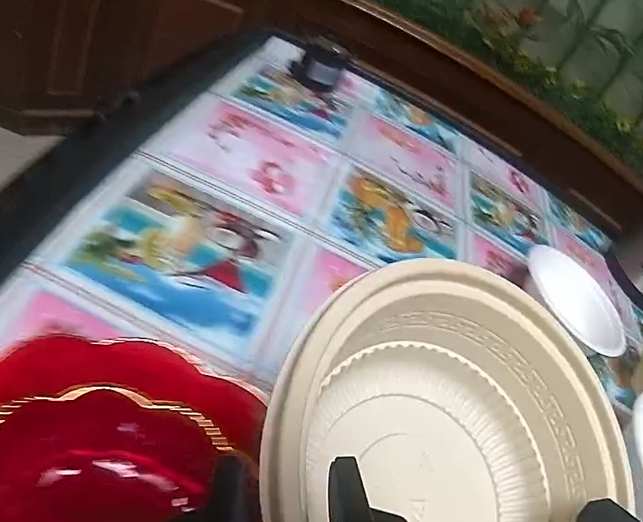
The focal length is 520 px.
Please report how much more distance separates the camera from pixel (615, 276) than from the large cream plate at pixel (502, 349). 47.5 centimeters
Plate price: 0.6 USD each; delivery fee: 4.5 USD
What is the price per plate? Each plate costs 0.6 USD.
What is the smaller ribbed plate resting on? It is resting on a larger cream plate.
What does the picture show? Cream and red plates and a white dish sit on a table covered with a colourful picture-print cloth, with gripper tips at the bottom edge.
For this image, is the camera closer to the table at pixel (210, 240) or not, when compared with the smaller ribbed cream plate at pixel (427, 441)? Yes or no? no
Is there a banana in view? No, there isn't.
